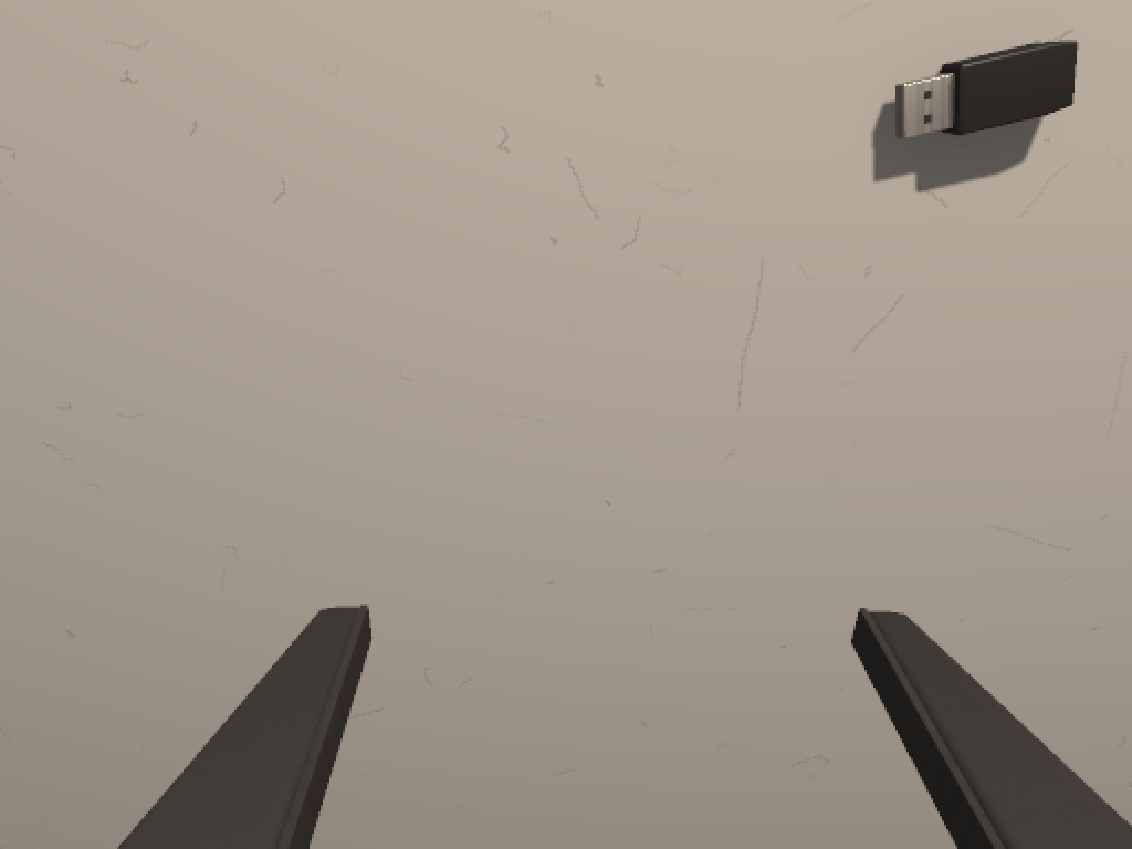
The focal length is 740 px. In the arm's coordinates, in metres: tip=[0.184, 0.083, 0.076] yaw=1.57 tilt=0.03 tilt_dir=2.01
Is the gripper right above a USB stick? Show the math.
USB stick: at (989, 91)
Going straight down, the gripper lands at: (566, 334)
Error right in the image ≈ 0.096 m
Error up in the image ≈ 0.063 m
Image right, in the arm's axes = (cos(yaw), sin(yaw)) = (cos(1.57), sin(1.57)) = (0.001, 1.000)
Image up, in the arm's axes = (-sin(yaw), cos(yaw)) = (-1.000, 0.001)
Move = error right × image right + error up × image up = 0.096 × (0.001, 1.000) + 0.063 × (-1.000, 0.001) = (-0.063, 0.096) m
Target = tip + move = (0.184, 0.083) + (-0.063, 0.096) = (0.121, 0.179) m
Length of the move = √((-0.063)² + 0.096²) = 0.115 m
Lined up (within 0.02 m)? 0.115 ≥ 0.02, so no
